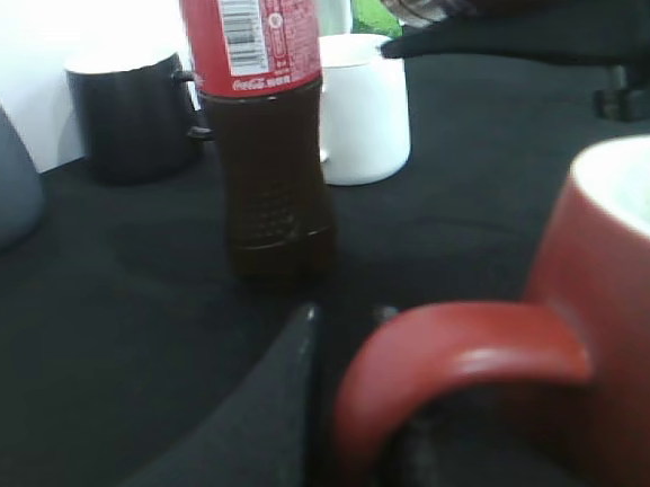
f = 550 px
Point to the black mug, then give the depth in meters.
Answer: <131, 115>, 0.391 metres
